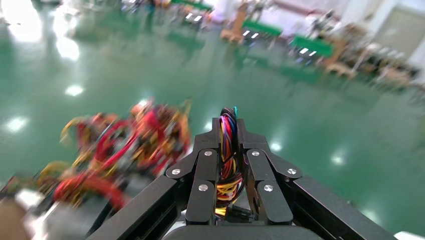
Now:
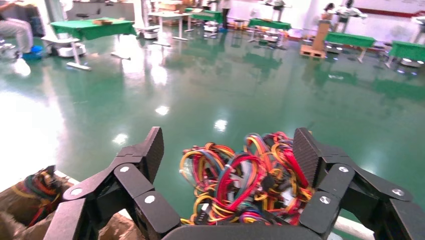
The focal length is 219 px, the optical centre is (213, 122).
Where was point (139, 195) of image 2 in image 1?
on the gripper
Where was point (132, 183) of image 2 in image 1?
on the gripper
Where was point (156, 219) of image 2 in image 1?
on the gripper
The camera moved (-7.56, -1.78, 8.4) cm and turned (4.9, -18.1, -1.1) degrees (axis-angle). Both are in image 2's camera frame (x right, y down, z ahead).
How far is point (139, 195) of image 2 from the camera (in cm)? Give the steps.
Match in image 1: it moves with the camera, so can't triangulate
Depth ≈ 8.4 cm
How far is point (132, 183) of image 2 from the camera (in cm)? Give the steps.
Match in image 1: it moves with the camera, so can't triangulate
Depth ≈ 9.1 cm
